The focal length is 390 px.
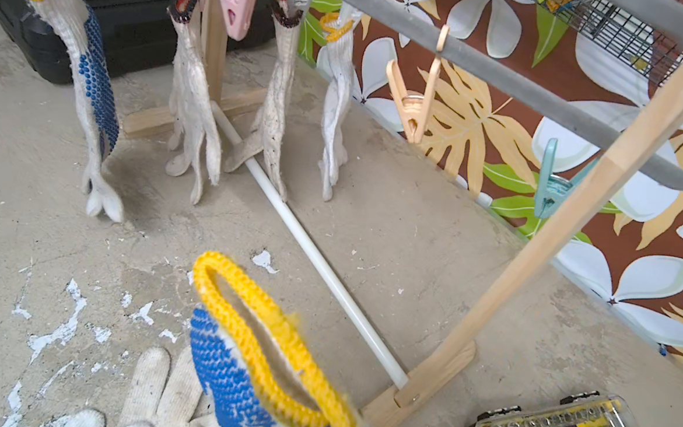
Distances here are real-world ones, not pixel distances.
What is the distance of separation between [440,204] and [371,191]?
0.354ft

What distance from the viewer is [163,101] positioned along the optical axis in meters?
0.54

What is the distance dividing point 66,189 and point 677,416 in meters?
0.76

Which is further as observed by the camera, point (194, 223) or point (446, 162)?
point (446, 162)

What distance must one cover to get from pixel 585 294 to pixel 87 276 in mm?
624

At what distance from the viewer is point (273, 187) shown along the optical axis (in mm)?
497

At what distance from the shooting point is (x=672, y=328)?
0.55m

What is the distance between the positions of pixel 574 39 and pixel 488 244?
10.29 inches

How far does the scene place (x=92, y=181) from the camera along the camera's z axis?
394 millimetres

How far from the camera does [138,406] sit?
0.32m

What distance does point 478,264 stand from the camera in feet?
1.75

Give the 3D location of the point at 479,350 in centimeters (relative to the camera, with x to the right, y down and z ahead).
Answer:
(16.1, 14.9, 44.8)

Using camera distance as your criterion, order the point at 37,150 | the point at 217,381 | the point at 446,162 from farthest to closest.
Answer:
the point at 446,162 → the point at 37,150 → the point at 217,381

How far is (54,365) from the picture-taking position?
1.051 ft

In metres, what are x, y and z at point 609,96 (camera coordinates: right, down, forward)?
(0.329, -0.132, 0.483)

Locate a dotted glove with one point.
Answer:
[230,385]

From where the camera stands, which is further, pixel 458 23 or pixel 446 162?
pixel 446 162

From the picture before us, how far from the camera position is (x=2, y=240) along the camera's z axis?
1.209 ft
